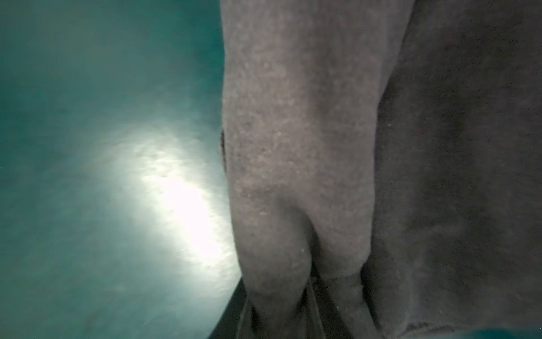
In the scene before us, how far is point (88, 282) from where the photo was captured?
117 mm

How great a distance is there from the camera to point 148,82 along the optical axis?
99 millimetres

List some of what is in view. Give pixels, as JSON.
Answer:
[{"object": "grey cloth", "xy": [293, 147]}]

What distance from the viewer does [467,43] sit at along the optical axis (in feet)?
0.284

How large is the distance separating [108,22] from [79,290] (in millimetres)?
146

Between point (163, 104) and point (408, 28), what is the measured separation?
0.122 m

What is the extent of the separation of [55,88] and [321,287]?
154mm

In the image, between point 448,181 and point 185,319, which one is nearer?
point 448,181

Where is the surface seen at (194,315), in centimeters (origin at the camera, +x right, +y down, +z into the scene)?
(-5.1, 9.2, 12.7)

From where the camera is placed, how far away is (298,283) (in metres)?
0.068

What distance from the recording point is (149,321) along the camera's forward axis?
0.411ft

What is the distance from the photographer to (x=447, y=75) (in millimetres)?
90

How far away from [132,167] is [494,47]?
0.187 m

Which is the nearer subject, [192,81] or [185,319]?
[192,81]

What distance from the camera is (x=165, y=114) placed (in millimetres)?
103

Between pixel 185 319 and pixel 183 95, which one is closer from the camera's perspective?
pixel 183 95

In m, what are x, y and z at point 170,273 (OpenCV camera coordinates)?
(-0.064, 0.063, 0.120)

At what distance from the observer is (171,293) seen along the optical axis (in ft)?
0.401
